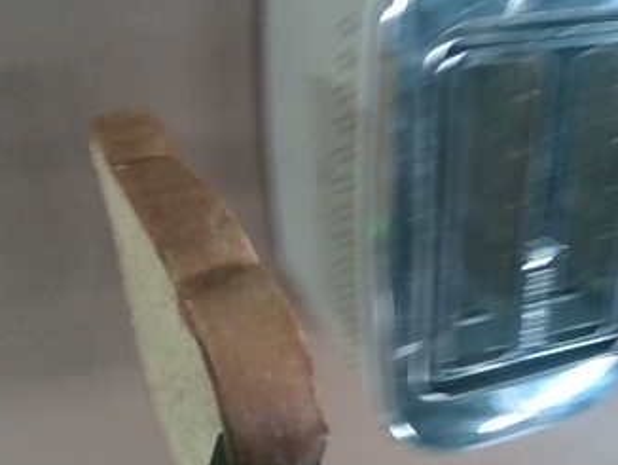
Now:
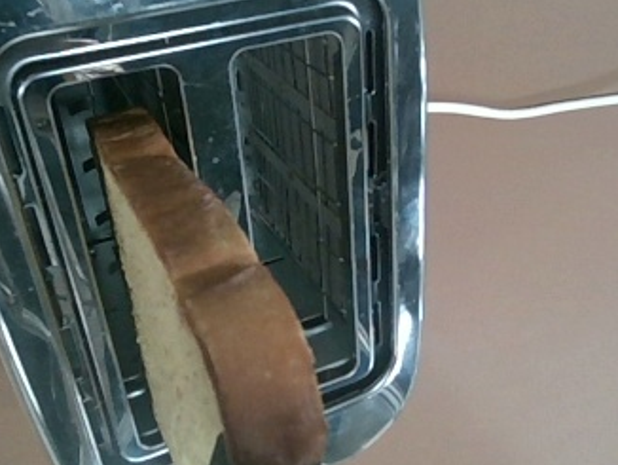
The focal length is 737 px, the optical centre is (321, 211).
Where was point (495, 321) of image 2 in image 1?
out of view
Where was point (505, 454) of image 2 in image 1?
out of view
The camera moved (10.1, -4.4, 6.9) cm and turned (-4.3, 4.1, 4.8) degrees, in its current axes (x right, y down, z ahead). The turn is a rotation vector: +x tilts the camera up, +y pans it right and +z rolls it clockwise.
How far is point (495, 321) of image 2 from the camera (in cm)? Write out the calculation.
In image 1: out of view, so can't triangulate
Estimated depth ~ 60.8 cm
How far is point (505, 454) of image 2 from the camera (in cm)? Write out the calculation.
In image 1: out of view, so can't triangulate
Estimated depth ~ 70.3 cm
